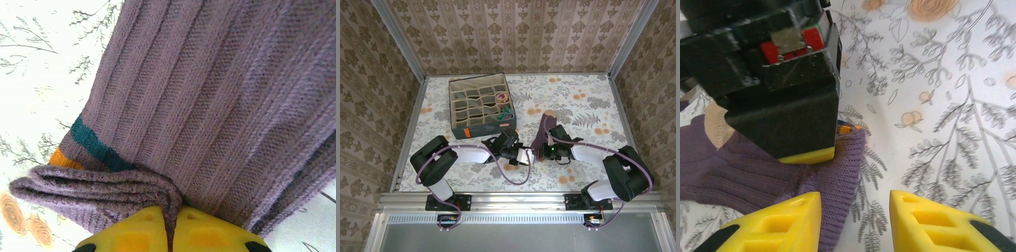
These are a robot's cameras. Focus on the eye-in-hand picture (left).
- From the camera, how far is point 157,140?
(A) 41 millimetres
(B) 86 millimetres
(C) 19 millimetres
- (B)
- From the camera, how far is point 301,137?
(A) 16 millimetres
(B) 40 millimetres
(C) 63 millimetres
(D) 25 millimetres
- (C)
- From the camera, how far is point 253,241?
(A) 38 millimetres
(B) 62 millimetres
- (B)
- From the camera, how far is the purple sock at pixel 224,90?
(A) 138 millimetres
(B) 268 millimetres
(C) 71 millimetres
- (C)
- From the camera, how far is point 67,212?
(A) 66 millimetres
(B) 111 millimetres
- (B)
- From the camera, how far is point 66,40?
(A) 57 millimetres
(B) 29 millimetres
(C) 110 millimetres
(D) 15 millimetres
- (C)
